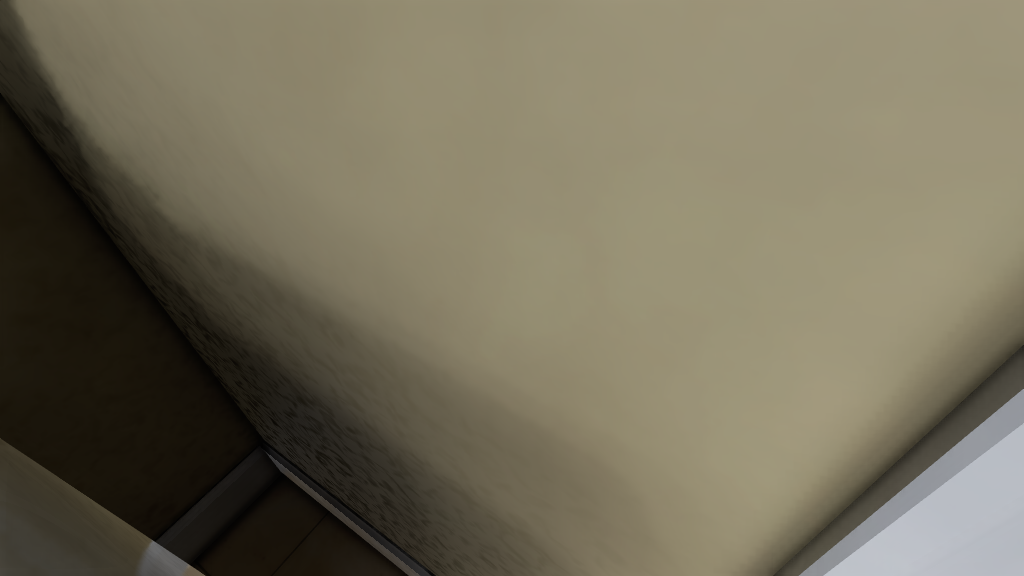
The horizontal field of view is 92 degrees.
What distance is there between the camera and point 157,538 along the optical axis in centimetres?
102.4

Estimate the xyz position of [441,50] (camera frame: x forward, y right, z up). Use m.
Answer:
(0.187, -0.027, 0.089)

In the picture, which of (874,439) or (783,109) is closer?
(783,109)

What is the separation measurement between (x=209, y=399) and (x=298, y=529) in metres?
0.39

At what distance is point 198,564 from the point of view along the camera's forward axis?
1.11 metres

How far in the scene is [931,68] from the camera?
11.3 centimetres

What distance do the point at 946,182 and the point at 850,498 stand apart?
0.482ft

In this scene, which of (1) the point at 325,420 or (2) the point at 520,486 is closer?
(2) the point at 520,486

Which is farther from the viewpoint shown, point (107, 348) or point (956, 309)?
point (107, 348)

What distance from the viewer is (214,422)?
1.04 metres

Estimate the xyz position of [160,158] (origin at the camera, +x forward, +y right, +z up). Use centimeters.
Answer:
(42.6, -30.1, 11.1)

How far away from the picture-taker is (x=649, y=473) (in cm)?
28.8

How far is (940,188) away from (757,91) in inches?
2.01

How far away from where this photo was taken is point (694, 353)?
209 millimetres

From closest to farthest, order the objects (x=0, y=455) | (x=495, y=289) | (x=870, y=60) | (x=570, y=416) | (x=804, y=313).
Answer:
(x=870, y=60) → (x=804, y=313) → (x=495, y=289) → (x=570, y=416) → (x=0, y=455)

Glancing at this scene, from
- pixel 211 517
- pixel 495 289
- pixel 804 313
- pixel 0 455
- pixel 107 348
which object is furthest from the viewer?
pixel 211 517

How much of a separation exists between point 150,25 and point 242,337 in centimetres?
44.7

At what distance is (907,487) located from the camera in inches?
6.61

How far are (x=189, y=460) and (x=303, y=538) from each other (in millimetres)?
312

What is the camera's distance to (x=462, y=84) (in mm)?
192

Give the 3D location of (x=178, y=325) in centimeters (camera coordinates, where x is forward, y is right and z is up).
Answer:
(88.3, -59.2, -6.7)

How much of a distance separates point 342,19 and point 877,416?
256mm

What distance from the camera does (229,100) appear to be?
0.983ft
